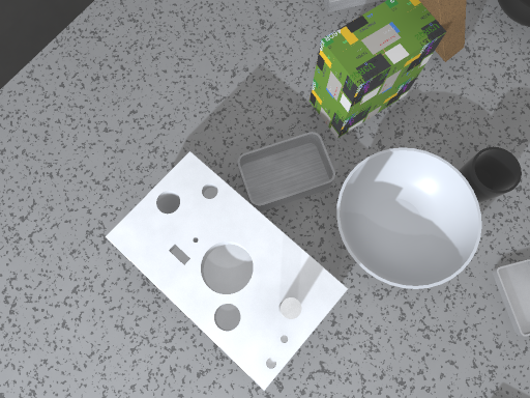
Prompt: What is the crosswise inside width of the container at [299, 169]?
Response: 5.8 centimetres.

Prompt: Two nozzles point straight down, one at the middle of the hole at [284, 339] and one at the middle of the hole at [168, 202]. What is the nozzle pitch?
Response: 17.0 centimetres.

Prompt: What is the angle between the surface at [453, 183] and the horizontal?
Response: 66 degrees.

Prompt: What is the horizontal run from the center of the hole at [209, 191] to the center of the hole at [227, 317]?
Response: 12.1 centimetres.

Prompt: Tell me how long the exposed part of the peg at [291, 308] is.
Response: 5.8 centimetres.

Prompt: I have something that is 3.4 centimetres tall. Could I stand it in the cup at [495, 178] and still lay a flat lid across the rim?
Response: Yep.

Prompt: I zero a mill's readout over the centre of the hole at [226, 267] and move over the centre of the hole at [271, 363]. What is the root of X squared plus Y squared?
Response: 9.4 centimetres.

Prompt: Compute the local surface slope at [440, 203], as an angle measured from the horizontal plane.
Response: 44 degrees.

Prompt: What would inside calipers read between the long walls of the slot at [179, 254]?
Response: 0.8 centimetres.

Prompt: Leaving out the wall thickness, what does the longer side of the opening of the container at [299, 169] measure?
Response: 9.4 centimetres.

